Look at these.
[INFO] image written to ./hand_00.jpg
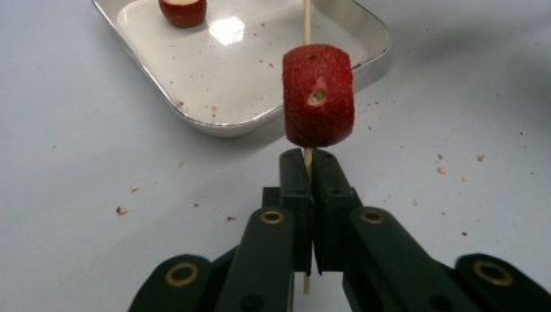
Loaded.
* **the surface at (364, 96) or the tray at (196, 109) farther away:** the surface at (364, 96)
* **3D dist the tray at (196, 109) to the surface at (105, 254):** 3 inches
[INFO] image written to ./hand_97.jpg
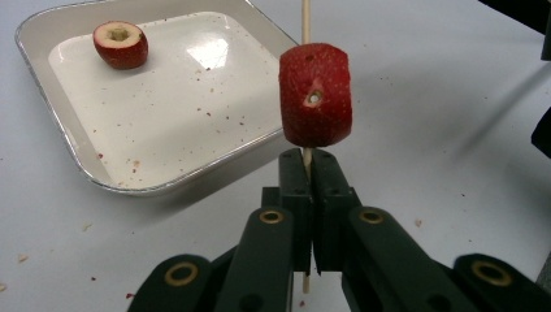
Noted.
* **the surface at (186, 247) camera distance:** 5 inches
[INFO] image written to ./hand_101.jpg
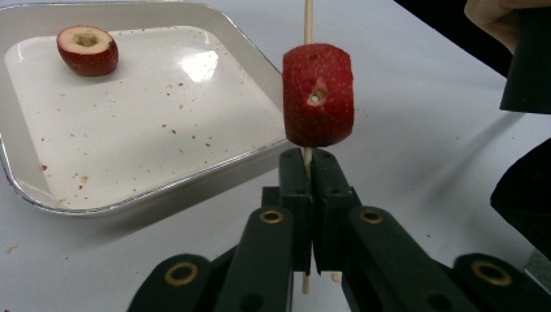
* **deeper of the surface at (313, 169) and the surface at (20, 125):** the surface at (20, 125)
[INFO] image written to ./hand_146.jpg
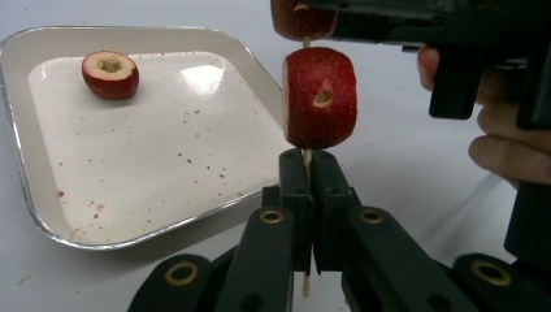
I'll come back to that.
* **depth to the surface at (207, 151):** 7 inches
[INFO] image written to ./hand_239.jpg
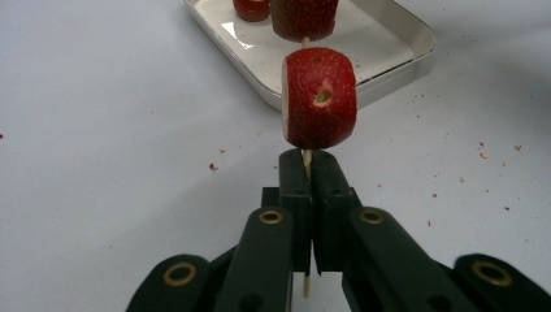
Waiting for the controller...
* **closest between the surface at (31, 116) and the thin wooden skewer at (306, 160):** the thin wooden skewer at (306, 160)
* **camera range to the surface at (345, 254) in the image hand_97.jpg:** 3 inches
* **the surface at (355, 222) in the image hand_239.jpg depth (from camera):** 3 inches
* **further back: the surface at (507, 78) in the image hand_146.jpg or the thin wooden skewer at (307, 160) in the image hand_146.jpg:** the surface at (507, 78) in the image hand_146.jpg
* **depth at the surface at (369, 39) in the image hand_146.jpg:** 4 inches
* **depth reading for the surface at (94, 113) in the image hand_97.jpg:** 6 inches
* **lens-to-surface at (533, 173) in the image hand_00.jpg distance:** 6 inches
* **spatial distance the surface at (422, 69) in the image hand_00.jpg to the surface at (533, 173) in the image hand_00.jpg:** 4 inches
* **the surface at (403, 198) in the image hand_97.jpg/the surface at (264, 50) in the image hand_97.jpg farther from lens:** the surface at (264, 50) in the image hand_97.jpg
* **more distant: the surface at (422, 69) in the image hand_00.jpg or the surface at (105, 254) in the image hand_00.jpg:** the surface at (422, 69) in the image hand_00.jpg
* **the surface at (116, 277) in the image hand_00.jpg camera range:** 4 inches
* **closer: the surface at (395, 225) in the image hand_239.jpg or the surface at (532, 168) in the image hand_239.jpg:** the surface at (395, 225) in the image hand_239.jpg
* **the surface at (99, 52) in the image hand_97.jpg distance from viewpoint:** 6 inches
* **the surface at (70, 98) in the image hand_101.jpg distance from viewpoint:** 6 inches
